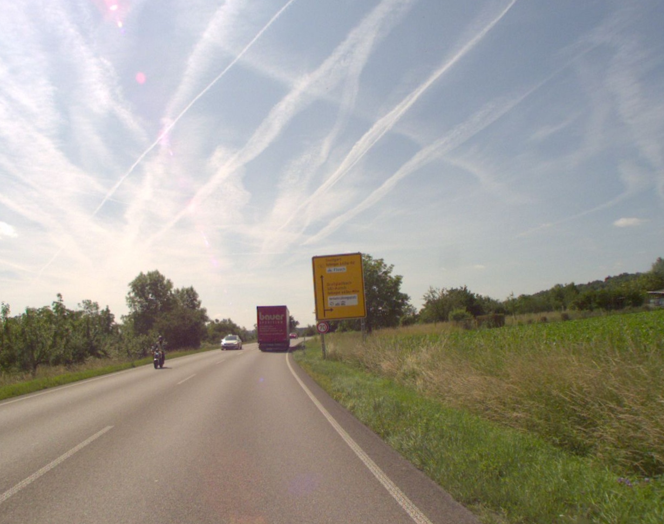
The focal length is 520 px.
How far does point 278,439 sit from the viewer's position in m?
7.36

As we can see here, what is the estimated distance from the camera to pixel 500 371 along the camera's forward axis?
9003 millimetres

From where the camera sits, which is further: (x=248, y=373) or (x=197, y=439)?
(x=248, y=373)

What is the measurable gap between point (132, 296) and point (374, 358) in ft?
180

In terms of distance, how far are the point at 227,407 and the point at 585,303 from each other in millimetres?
64996

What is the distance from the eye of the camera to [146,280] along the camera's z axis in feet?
214

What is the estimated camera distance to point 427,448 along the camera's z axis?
6249 millimetres

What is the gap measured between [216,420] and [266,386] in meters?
6.05

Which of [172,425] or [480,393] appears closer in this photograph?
[172,425]

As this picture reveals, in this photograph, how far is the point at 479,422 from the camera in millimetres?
7755

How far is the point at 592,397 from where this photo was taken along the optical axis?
668 cm

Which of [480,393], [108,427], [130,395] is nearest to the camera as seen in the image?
[108,427]

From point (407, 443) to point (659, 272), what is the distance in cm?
6949

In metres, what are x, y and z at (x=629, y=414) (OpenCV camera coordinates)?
(2.95, 1.56, 5.80)

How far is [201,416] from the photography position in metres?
9.23

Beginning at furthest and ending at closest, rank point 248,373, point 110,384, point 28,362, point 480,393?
point 28,362 > point 248,373 > point 110,384 > point 480,393

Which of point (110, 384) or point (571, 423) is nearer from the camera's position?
point (571, 423)

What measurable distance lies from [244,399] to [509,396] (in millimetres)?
5719

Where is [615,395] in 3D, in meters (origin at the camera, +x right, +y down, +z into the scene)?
(3.16, 1.54, 6.52)

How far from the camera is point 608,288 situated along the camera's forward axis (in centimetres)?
6791

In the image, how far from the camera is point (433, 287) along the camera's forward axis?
6833 cm

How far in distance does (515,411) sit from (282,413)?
4.29 m

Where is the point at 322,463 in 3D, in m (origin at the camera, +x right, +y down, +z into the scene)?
(-0.13, 2.34, 6.03)
